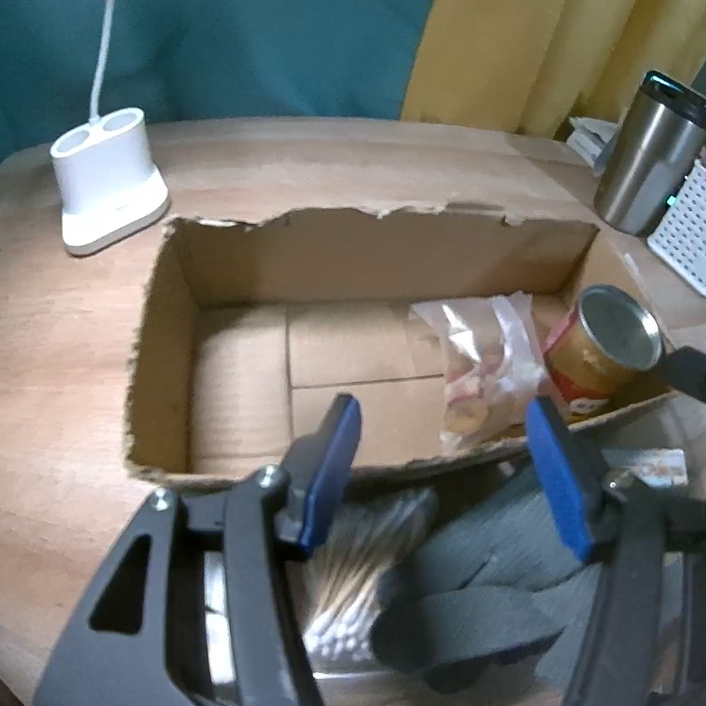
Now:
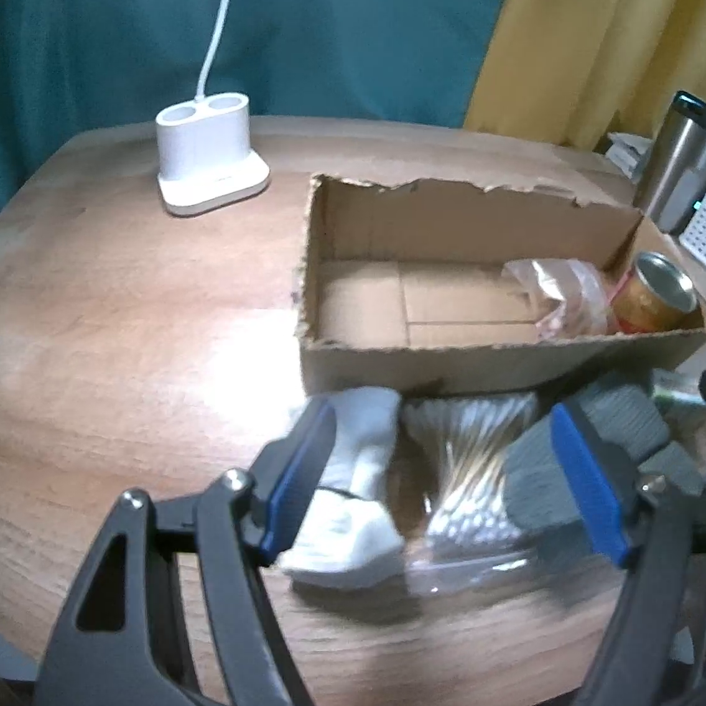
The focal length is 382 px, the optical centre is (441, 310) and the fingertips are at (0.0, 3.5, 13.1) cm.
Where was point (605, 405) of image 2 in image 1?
[515, 519]
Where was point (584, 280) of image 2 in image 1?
[509, 329]
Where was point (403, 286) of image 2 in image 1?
[290, 338]
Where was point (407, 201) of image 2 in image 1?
[282, 237]
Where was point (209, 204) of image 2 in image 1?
[105, 240]
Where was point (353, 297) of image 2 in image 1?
[229, 357]
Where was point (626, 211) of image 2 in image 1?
[575, 224]
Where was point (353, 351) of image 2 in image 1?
[172, 478]
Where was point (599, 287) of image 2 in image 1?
[529, 338]
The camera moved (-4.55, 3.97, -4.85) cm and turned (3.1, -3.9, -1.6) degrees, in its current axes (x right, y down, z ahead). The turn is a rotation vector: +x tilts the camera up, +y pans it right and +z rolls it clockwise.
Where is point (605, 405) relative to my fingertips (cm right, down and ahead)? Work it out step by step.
In image 1: (515, 519)
Lens distortion: too large to triangulate
Depth by eye: about 17.0 cm
Right of the camera: about 8.0 cm
Down from the camera: about 4.6 cm
From the fingertips = (right, down, depth) - fingertips = (8.0, 4.6, 17.0) - (0.0, 3.5, 13.1) = (8.0, 1.1, 3.9) cm
Would the fingertips close on that exact spot? no
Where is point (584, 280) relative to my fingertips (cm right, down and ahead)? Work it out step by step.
In image 1: (509, 329)
Lens distortion: small
With the camera's turn undone = (509, 329) rotated by (-3.1, 3.9, 1.6) degrees = (536, 353)
Parallax in y = 353 - 280 = 73 px
Pixels from centre = 353 - 310 = 43 px
Depth = (focal length * move down - pixels from centre * move ahead) / parallax = (382 * 3.97 - 43 * (-4.85)) / 73 = (1516.54 - (-208.55)) / 73 = 1725.09 / 73 = 23.6 cm
Right of the camera: about 9.3 cm
Down from the camera: about -2.0 cm
From the fingertips = (right, down, depth) - fingertips = (9.3, -2.0, 23.6) - (0.0, 3.5, 13.1) = (9.3, -5.5, 10.5) cm
Would the fingertips close on that exact spot? no
